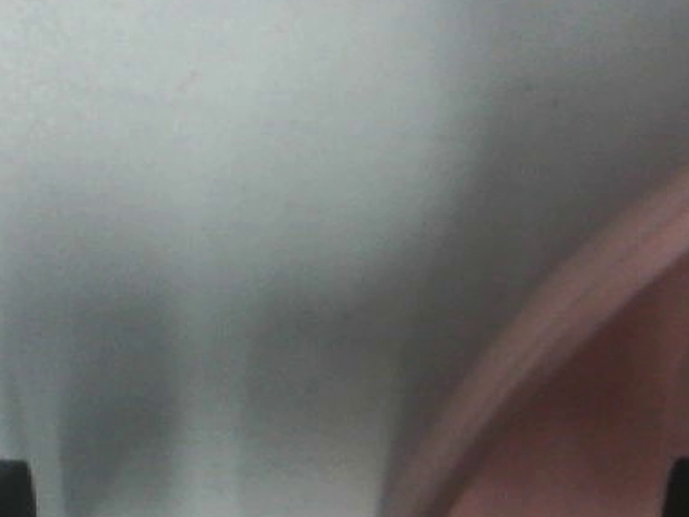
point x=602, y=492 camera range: 12.7 cm
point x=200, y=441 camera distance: 12.2 cm
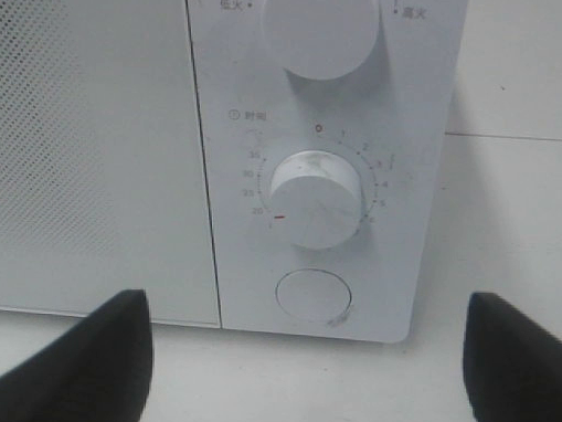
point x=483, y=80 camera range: 57.6 cm
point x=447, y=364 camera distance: 28.8 cm
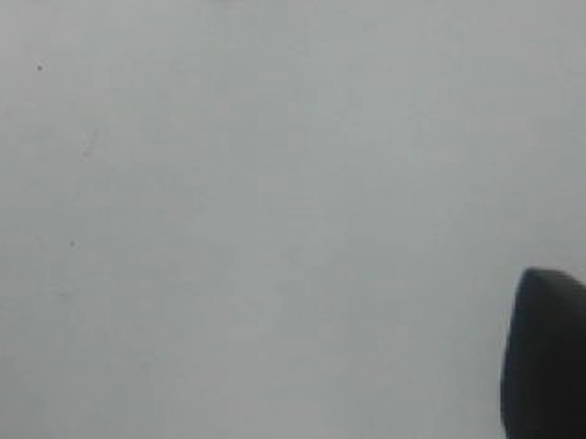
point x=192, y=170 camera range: 42.4 cm
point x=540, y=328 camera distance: 11.3 cm
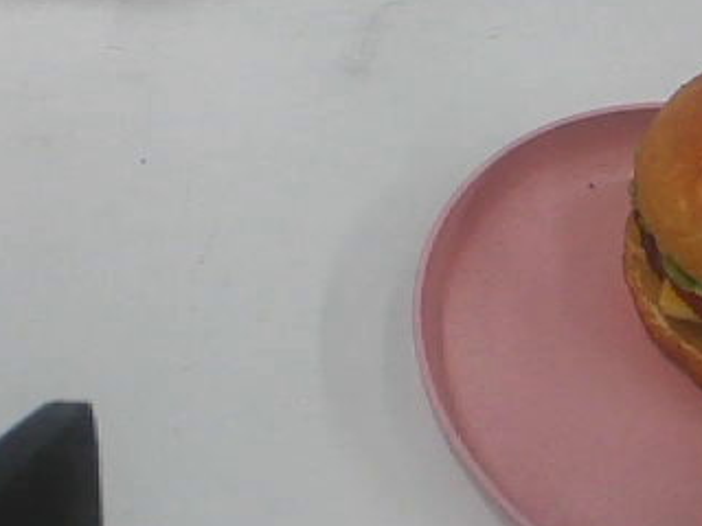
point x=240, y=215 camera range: 44.8 cm
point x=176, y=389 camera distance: 40.1 cm
